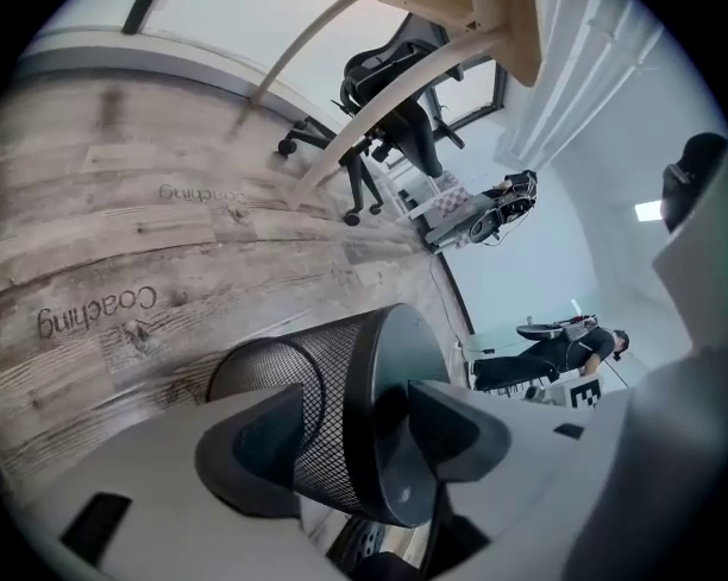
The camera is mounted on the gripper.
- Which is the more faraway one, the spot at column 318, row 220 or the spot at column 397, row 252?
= spot at column 397, row 252
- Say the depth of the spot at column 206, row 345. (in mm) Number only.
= 216
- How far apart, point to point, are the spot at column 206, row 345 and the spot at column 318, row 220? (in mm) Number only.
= 496
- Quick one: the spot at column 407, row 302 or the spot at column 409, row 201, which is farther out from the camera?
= spot at column 409, row 201
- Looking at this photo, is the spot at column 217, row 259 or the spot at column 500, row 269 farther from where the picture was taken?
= spot at column 500, row 269
